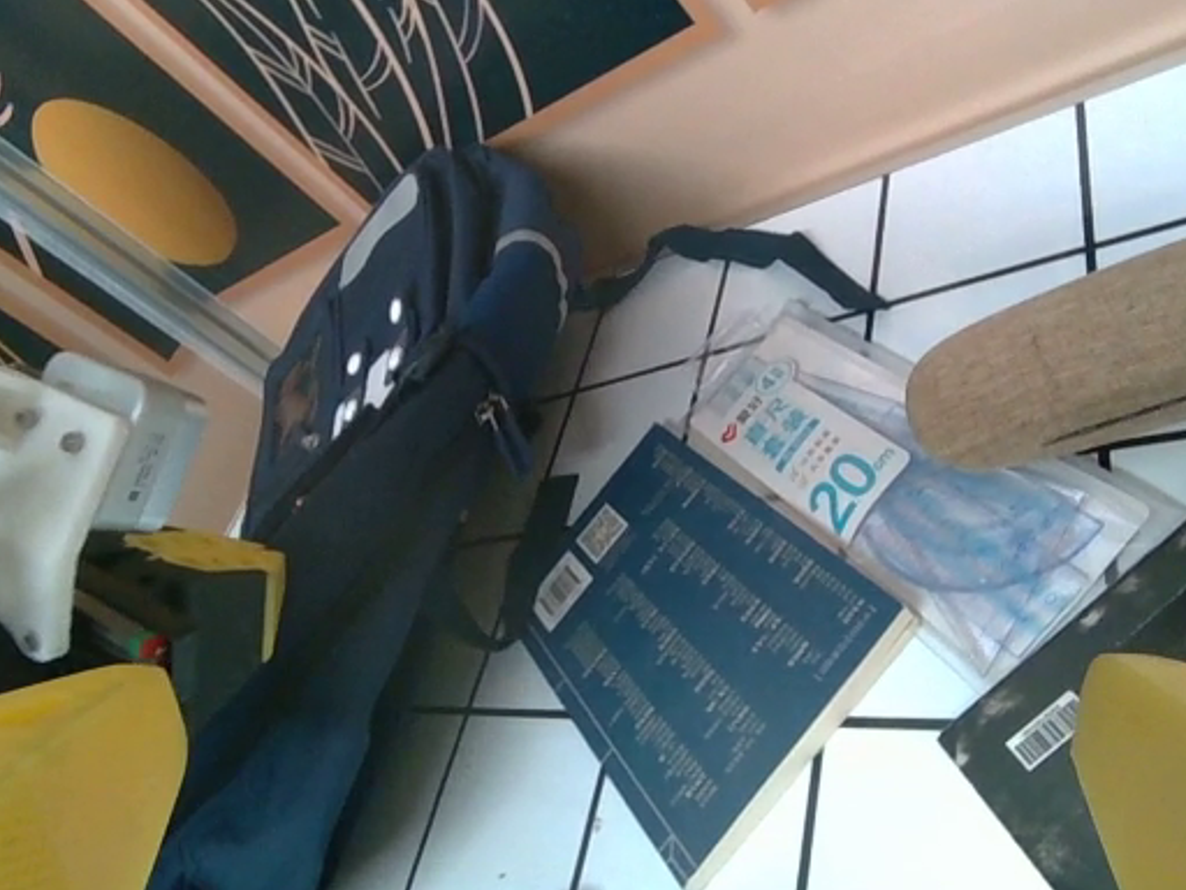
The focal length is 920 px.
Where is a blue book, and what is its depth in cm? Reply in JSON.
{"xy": [703, 638], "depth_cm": 37.5}
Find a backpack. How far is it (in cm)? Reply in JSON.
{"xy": [399, 385], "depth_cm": 43.0}
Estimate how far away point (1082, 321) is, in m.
0.315
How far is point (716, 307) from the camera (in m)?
0.525
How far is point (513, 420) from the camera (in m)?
0.459
